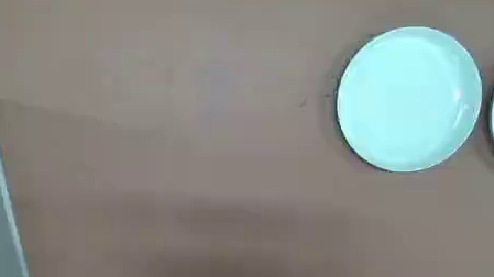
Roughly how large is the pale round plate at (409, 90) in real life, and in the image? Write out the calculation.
True size: about 18.4 cm
Edge pixels: (338, 99), (481, 99)
Apparent size = 481 - 338 = 143 px
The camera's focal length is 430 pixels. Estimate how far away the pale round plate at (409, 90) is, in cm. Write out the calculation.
Distance from the camera = focal length * true size / apparent size = 430 * 18.4 / 143 = 55.3 cm
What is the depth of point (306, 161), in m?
0.580
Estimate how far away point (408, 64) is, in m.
0.551
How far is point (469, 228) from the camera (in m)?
0.588
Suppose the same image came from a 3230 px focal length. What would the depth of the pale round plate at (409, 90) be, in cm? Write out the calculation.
Distance from the camera = focal length * true size / apparent size = 3230 * 18.4 / 143 = 415.6 cm
